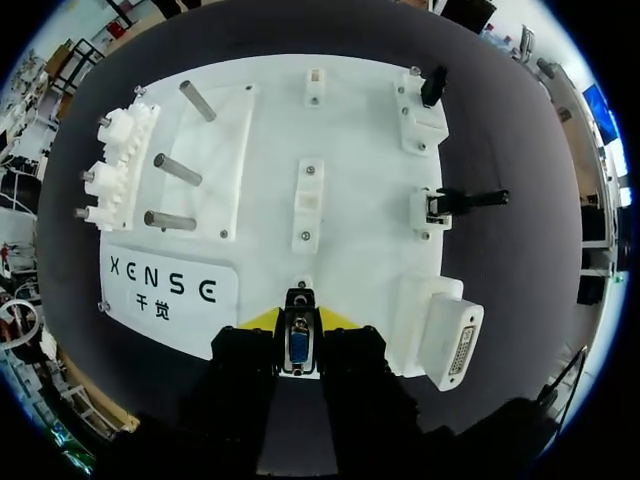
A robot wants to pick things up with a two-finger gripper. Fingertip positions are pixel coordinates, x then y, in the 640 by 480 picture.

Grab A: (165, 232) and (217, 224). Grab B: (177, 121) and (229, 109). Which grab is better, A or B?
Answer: B

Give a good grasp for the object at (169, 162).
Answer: [[175, 138], [215, 81]]

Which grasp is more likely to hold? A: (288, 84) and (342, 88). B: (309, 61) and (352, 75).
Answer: A

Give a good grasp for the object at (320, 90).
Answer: [[291, 85], [338, 89]]

